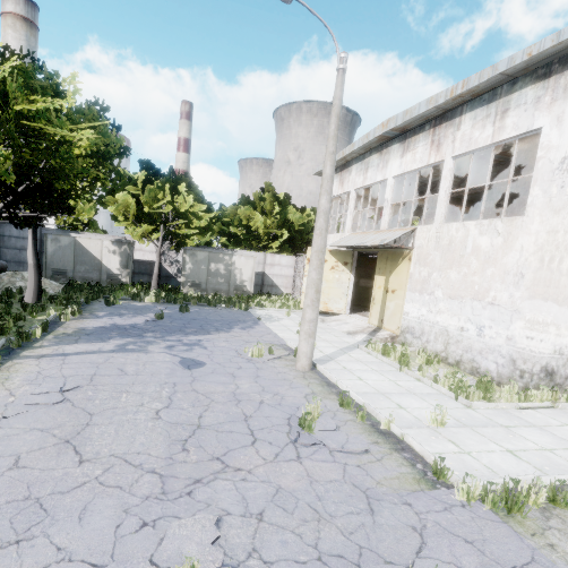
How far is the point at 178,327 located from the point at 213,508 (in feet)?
36.3

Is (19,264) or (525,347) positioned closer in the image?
(525,347)

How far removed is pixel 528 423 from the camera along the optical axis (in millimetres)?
8830

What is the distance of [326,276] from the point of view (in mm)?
22583

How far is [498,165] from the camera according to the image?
22055 millimetres

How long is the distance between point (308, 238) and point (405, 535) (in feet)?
106

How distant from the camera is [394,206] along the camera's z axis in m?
26.3

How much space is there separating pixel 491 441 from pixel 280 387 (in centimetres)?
474

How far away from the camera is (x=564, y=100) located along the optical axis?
11.1 m

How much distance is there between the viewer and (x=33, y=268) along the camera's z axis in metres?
16.2

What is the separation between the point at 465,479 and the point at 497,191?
90.3ft

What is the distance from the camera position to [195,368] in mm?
9844

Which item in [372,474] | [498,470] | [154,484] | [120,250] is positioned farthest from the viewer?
[120,250]

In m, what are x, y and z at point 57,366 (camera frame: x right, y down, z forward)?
(-5.70, 2.07, 8.68)

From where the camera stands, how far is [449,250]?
1460 cm

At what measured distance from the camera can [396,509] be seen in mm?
4879

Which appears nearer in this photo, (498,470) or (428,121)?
(498,470)

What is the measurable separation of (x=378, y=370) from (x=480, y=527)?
23.7ft

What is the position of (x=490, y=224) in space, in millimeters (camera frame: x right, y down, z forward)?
(7019, -1973, 12940)

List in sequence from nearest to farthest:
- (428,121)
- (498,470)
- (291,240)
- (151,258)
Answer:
1. (498,470)
2. (428,121)
3. (151,258)
4. (291,240)

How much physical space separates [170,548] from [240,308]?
18410mm

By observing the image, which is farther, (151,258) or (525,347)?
(151,258)

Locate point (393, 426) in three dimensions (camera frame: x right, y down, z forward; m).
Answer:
(2.23, 2.93, 7.35)
